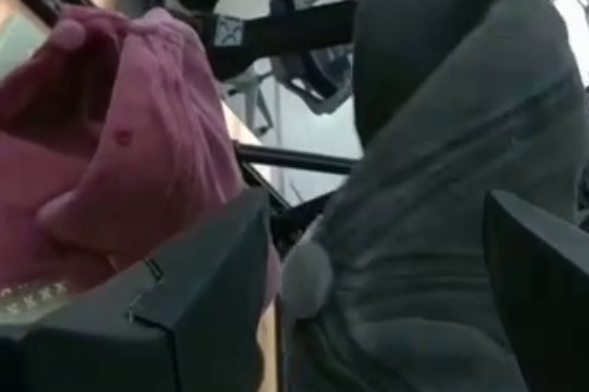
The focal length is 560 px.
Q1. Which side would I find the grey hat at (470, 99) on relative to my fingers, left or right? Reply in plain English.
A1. To reach the grey hat at (470, 99), the hand has to go right.

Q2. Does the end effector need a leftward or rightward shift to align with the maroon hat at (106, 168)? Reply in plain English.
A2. Relative to the gripper, the maroon hat at (106, 168) is on the left.

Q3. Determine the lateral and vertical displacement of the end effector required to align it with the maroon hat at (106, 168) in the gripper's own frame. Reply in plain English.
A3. In the gripper frame, pointing the fingers straight at the maroon hat at (106, 168) calls for a shift of 4.4 inches left and 2.1 inches down.

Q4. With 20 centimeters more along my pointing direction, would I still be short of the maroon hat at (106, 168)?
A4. No

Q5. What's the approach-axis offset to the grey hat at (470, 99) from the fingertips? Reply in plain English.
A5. Projected onto the approach axis, the distance from the fingertips to the grey hat at (470, 99) comes to 1.7 inches.

